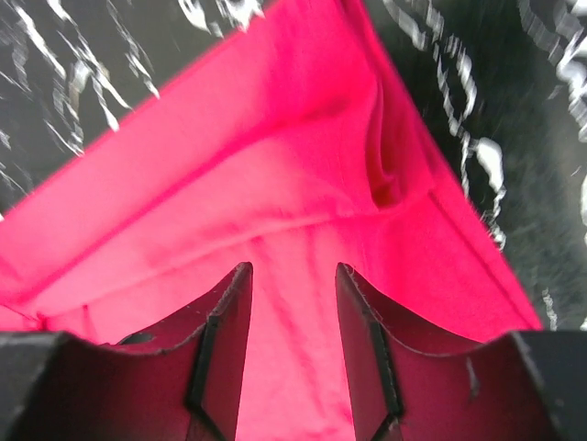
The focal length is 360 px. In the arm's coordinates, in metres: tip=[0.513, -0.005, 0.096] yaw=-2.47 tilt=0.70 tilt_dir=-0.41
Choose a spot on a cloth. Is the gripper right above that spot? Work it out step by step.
Cloth: at (286, 156)
Going straight down, the gripper lands at: (342, 223)
Offset right in the image ≈ -0.034 m
Offset up in the image ≈ 0.040 m
Image right, in the arm's axes = (cos(yaw), sin(yaw)) = (cos(-2.47), sin(-2.47)) = (-0.783, -0.622)
Image up, in the arm's axes = (-sin(yaw), cos(yaw)) = (0.622, -0.783)
Move = offset right * image right + offset up * image up = -0.034 * (-0.783, -0.622) + 0.040 * (0.622, -0.783) = (0.052, -0.010) m
New position = tip + move = (0.513, -0.005) + (0.052, -0.010) = (0.565, -0.015) m
Distance to move = sqrt(0.052^2 + (-0.010)^2) = 0.053 m
Lined up (within 0.02 m)? 0.053 >= 0.02, so no
